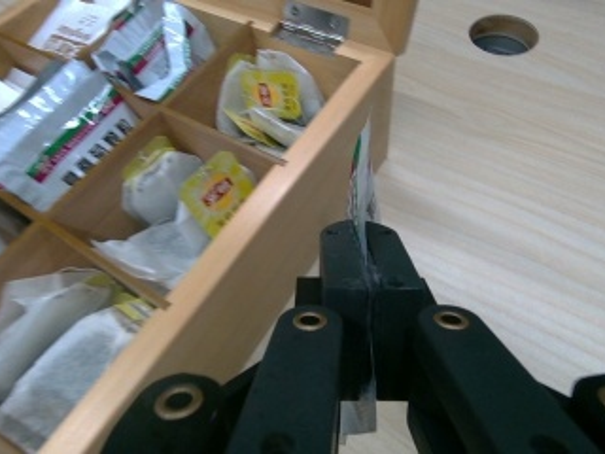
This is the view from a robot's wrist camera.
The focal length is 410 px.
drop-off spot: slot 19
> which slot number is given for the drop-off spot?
the drop-off spot is slot 19.
> Which is closer to where the photo was taken from, the spot at (63, 192) or the tabletop at (583, 190)?
the spot at (63, 192)
> The spot at (295, 271) is how far from the camera? Roughly is fine.
~204mm
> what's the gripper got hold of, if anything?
a thin, shiny packet
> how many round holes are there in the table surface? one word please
one
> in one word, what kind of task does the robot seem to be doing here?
sorting
